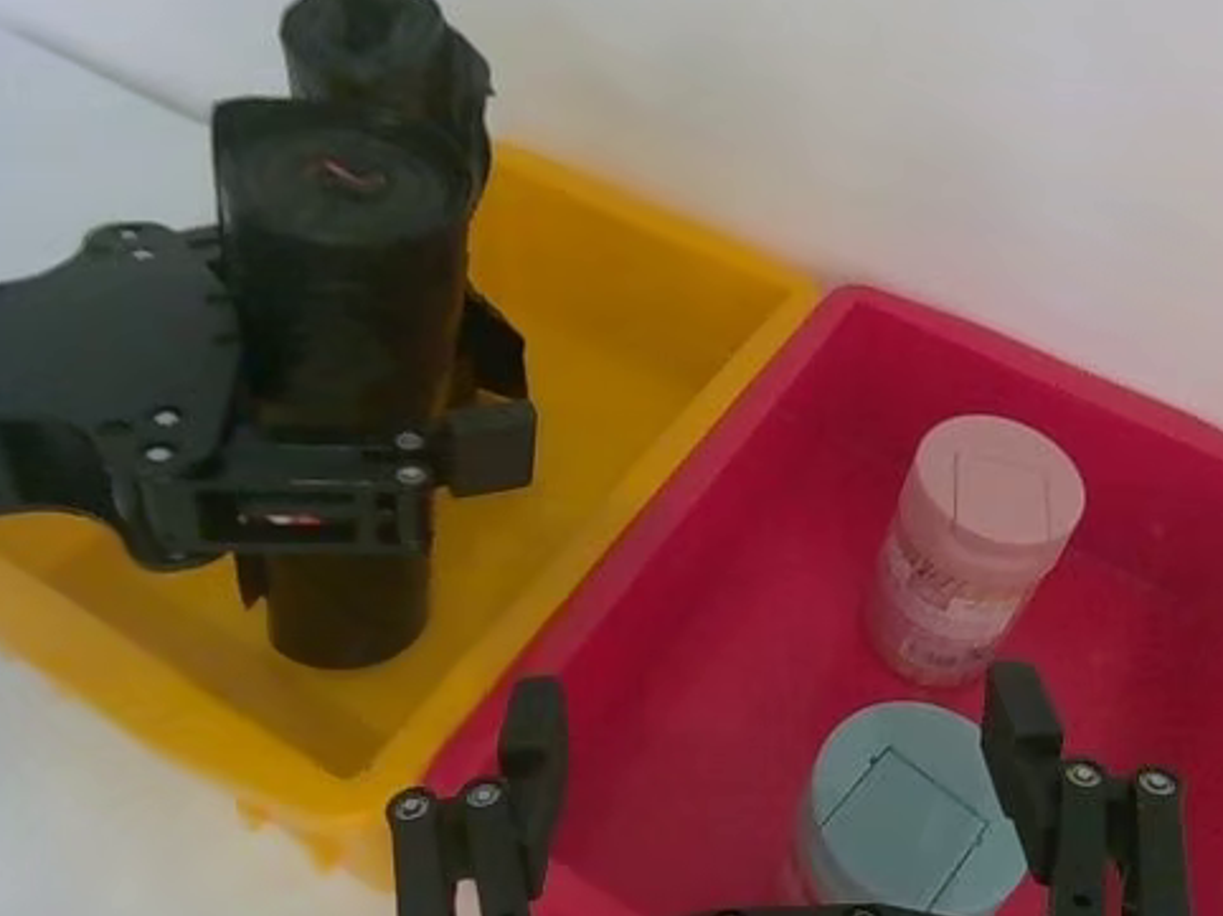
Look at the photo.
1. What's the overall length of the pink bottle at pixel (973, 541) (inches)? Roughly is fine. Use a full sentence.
Judging from the image, the pink bottle at pixel (973, 541) is about 4 in long.
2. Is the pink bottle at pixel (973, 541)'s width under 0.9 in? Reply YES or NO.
NO
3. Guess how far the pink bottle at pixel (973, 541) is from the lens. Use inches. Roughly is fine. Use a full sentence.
The z-distance from the camera to the pink bottle at pixel (973, 541) is 11 in.
